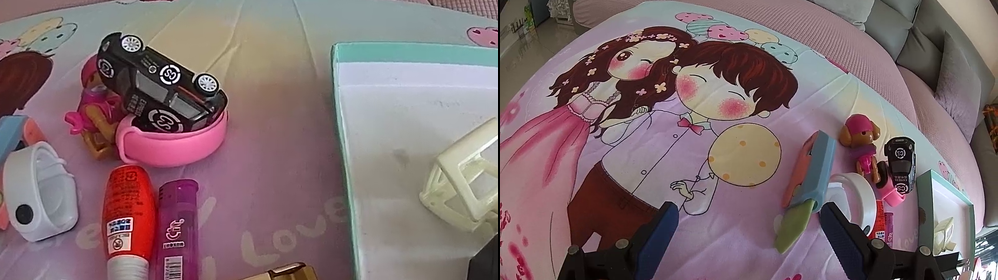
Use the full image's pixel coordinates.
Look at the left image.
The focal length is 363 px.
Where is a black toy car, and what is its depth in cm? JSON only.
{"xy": [161, 85], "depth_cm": 16.8}
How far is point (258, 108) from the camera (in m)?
0.212
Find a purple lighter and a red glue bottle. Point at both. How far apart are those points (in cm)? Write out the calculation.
Purple lighter: pixel (176, 238), depth ≈ 16.1 cm
Red glue bottle: pixel (129, 227), depth ≈ 16.1 cm
Difference across the image ≈ 2.2 cm
Depth difference = 16.1 - 16.1 = 0.0 cm
Total distance = sqrt(difference across the image^2 + depth difference^2) = sqrt(2.2^2 + 0.0^2) = 2.2 cm
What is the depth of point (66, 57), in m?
0.292
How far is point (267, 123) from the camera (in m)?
0.204
